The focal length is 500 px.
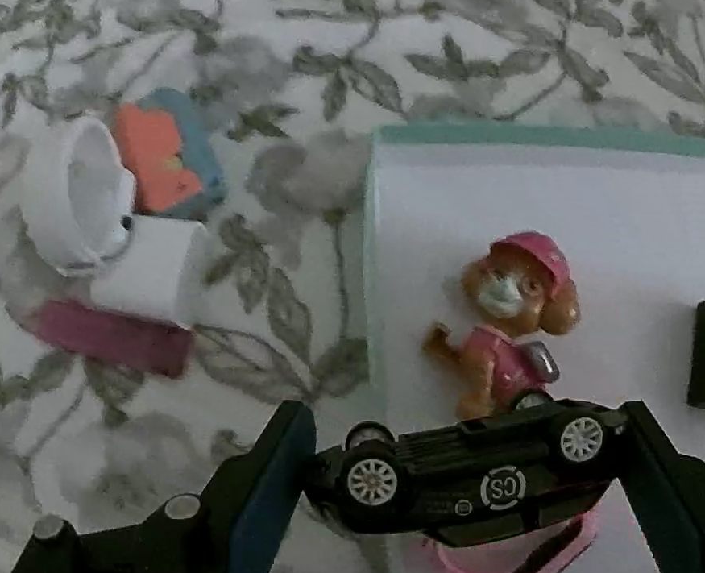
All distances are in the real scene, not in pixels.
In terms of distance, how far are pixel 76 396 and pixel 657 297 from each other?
0.910 feet

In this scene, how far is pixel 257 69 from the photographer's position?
247 mm

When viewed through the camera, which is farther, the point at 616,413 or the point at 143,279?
the point at 143,279

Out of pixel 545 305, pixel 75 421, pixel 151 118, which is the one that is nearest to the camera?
pixel 545 305

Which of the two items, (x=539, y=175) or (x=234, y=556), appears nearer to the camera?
(x=234, y=556)

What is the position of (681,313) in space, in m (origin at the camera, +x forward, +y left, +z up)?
(0.199, -0.156, -0.014)

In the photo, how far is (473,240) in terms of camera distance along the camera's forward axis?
21.3cm

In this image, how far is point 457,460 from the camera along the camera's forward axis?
0.098m

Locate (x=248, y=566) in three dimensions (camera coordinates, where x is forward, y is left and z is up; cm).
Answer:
(7.7, 2.1, -4.9)

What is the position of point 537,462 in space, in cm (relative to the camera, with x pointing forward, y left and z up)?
(9.5, -3.8, -3.8)

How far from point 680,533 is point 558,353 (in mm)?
137

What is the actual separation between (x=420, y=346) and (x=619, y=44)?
232mm

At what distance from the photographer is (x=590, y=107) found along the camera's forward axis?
23.9 centimetres

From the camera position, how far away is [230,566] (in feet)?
0.233

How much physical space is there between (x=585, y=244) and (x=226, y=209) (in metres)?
0.169

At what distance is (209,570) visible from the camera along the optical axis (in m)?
0.070

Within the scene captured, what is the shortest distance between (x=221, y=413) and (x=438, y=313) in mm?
101

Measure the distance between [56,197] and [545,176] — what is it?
0.213 metres

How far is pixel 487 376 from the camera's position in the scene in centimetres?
17.0

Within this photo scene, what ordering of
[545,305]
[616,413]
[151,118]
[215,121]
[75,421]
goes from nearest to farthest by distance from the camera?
1. [616,413]
2. [545,305]
3. [75,421]
4. [151,118]
5. [215,121]

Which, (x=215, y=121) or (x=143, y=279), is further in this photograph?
(x=215, y=121)

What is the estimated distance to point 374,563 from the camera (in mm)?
178

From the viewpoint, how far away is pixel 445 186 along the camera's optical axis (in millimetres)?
221
